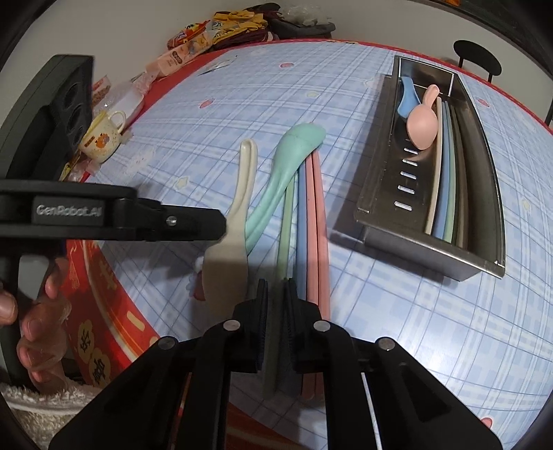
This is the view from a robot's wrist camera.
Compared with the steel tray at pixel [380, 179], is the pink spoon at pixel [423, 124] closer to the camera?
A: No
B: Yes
A: No
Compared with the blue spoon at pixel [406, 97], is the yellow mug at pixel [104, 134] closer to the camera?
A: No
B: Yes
A: No
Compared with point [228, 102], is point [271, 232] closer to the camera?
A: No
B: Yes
B: Yes
